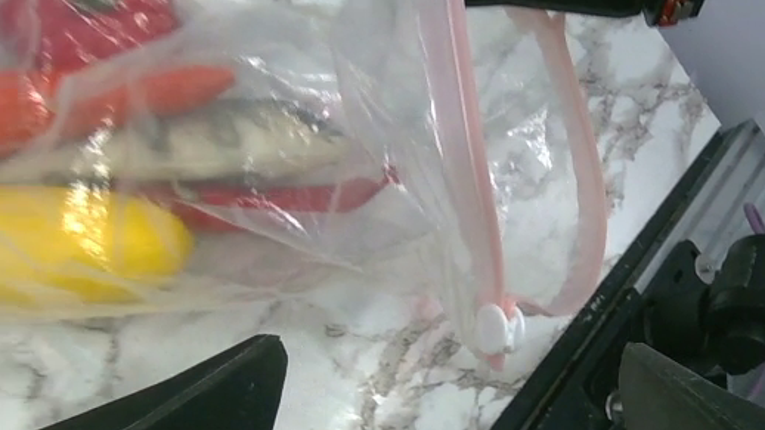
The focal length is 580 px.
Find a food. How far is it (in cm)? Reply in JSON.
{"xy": [71, 244], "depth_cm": 24.5}
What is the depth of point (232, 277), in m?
0.325
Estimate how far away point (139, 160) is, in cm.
27.1
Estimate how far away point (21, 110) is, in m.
0.248
